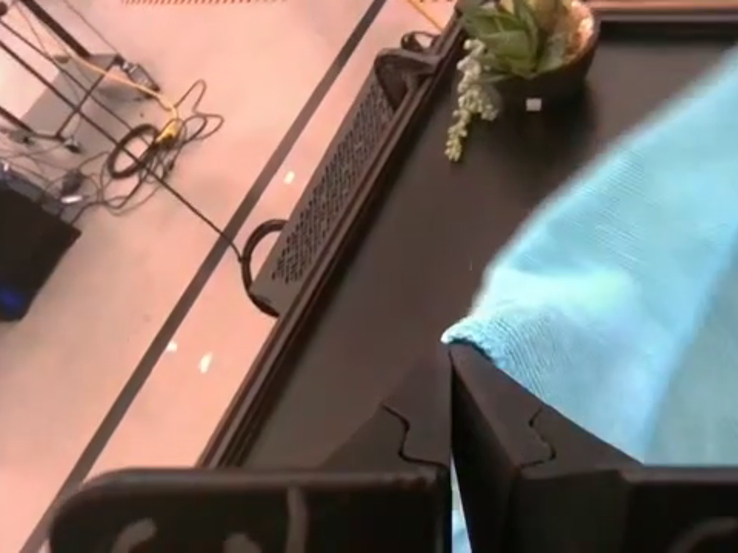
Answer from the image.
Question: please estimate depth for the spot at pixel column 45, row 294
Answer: About 217.2 cm

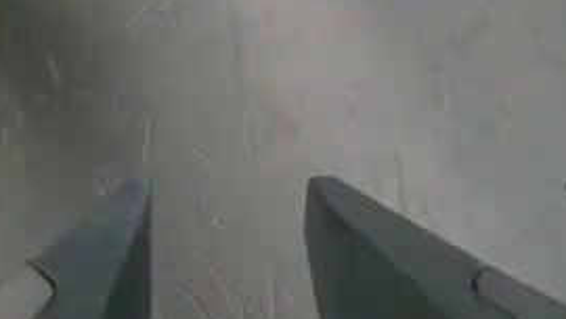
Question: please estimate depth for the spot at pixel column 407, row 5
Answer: About 25.7 cm

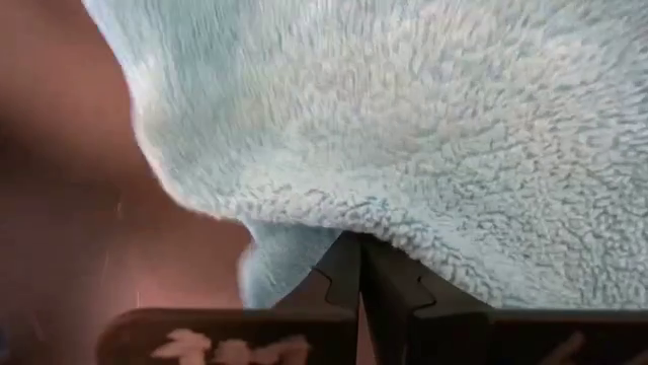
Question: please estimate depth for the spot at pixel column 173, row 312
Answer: About 3.6 cm

